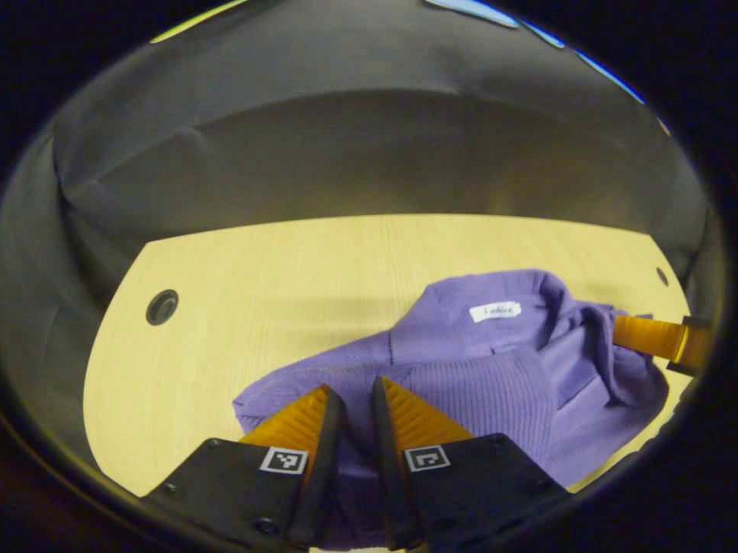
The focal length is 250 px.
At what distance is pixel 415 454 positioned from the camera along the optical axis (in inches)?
2.40

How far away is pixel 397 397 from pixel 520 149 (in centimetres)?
32.5

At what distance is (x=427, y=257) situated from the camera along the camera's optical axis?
0.270 metres

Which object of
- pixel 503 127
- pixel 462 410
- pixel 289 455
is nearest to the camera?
pixel 289 455

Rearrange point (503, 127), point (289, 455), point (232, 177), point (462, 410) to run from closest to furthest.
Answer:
point (289, 455)
point (462, 410)
point (503, 127)
point (232, 177)

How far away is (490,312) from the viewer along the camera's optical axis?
203mm

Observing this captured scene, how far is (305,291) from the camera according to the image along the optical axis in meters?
0.240

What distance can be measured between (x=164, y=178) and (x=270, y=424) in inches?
16.53

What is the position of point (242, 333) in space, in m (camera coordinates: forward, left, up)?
(0.205, 0.121, -0.062)

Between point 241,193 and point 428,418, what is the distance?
1.183ft

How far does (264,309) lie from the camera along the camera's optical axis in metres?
0.224

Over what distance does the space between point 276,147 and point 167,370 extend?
12.45 inches

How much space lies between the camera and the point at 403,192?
0.966 ft

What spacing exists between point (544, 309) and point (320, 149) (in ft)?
1.044

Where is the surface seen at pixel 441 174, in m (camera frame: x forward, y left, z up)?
(0.268, -0.091, 0.142)

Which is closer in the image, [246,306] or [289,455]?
[289,455]

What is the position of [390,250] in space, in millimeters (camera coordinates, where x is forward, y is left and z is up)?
(279, -25, 35)

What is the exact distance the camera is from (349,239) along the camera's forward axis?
292 mm

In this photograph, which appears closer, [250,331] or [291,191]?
[250,331]

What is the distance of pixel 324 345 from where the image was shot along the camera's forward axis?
0.658ft

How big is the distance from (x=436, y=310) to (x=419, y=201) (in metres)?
0.177

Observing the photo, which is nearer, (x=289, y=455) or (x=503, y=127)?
(x=289, y=455)

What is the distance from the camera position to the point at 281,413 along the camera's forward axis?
95 millimetres
